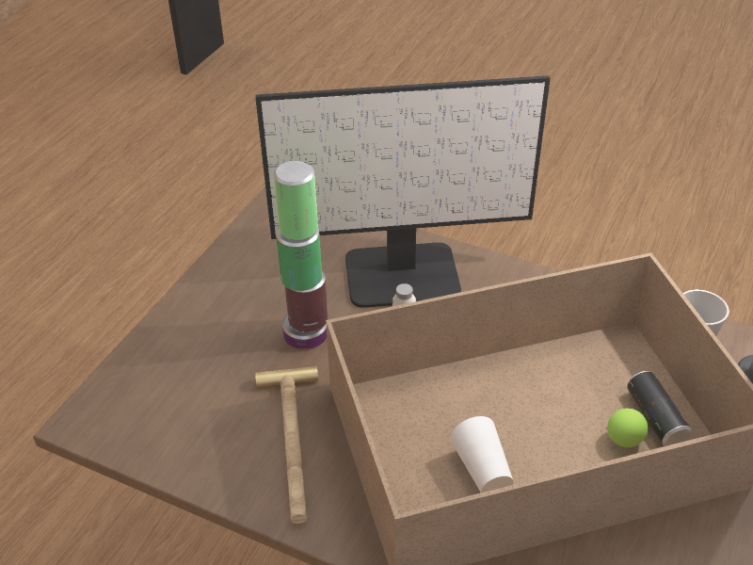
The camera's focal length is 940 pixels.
[INFO] straight-line distance the monitor @ (408, 169) to the can @ (296, 200): 0.3 metres.
[INFO] Distance (the spot at (639, 320), the spot at (389, 188)): 0.5 metres.
[INFO] the monitor @ (408, 169) distance from lens: 1.7 metres.
